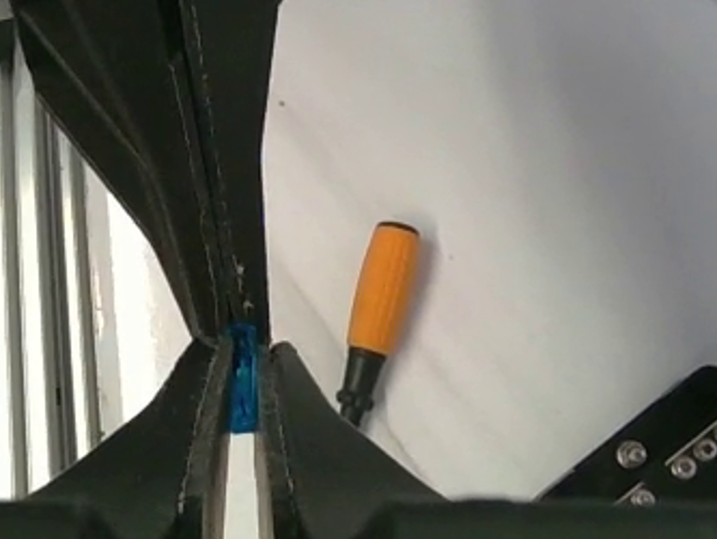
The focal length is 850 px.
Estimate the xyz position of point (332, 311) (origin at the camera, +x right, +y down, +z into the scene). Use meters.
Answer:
(-0.012, 0.018, 0.376)

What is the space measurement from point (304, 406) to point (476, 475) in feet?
0.844

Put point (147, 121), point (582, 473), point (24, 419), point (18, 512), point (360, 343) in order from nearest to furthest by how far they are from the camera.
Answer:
point (18, 512)
point (147, 121)
point (582, 473)
point (360, 343)
point (24, 419)

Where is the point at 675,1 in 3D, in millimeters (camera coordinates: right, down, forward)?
(142, -122, 398)

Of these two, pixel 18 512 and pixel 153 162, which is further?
pixel 153 162

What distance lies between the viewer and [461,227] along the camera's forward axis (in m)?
0.381

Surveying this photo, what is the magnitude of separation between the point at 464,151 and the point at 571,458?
0.458 ft

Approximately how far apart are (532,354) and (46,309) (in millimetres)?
225

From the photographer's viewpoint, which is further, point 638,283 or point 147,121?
point 638,283

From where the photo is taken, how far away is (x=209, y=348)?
0.450 feet

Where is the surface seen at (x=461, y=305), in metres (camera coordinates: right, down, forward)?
(0.043, 0.015, 0.371)

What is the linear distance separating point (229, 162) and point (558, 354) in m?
0.246

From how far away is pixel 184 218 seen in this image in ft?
0.479

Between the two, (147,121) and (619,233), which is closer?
(147,121)

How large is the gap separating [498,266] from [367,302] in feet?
0.201

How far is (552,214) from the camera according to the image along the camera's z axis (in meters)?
0.378

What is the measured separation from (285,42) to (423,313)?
15.5cm

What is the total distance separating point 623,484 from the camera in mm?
323

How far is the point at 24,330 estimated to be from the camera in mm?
395

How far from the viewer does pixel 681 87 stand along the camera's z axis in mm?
387

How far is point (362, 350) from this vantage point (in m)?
0.353

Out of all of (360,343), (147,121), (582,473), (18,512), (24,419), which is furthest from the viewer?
(24,419)

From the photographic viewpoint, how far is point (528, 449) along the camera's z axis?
352 millimetres
